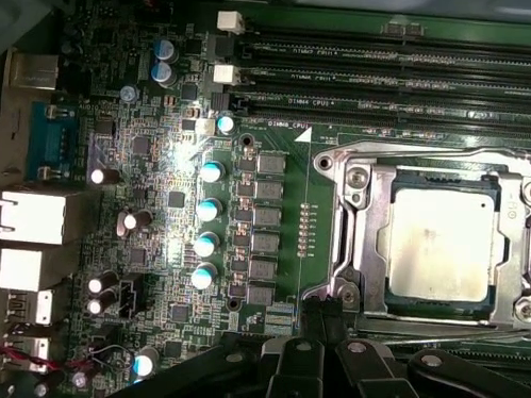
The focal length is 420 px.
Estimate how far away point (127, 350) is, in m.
0.168
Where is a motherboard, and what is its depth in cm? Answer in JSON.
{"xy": [418, 169], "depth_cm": 16.5}
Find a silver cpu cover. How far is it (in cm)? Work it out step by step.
Pixel: (440, 227)
Endpoints: (431, 339), (443, 148)
Size in the image = sqrt((443 - 431)**2 + (339 - 148)**2) = 191 px
Actual size ~ 7.6 cm
Distance = focal length * actual size / size in the image = 420 * 7.6 / 191 = 16.7 cm
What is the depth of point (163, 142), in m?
0.172
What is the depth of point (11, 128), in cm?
15.0
